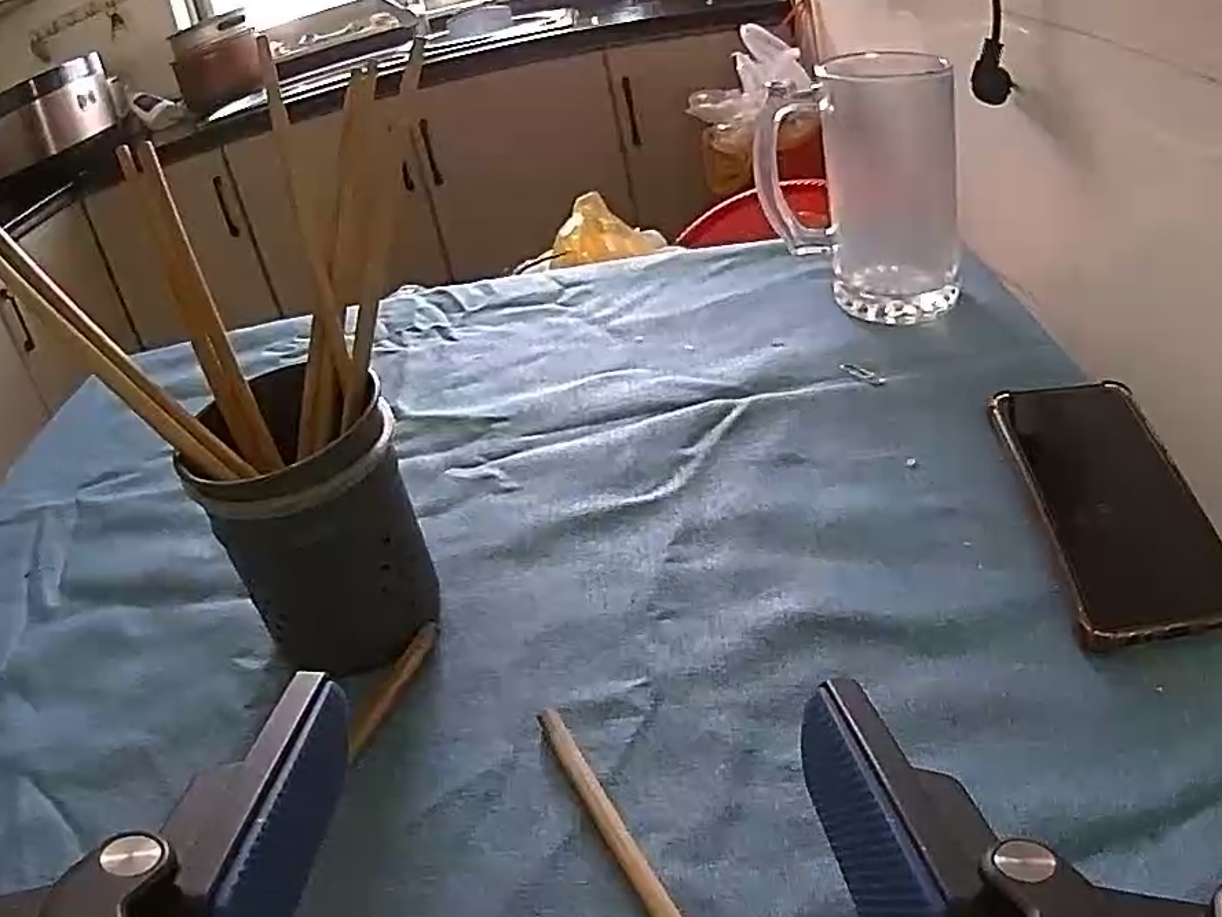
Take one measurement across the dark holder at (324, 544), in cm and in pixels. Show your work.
Actual size ~ 12.3 cm
Opposite edges: (250, 382), (405, 645)
Apparent size = sqrt((405 - 250)**2 + (645 - 382)**2) = 305 px
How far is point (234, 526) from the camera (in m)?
0.280
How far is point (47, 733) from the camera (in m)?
0.318
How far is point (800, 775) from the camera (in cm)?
25.4
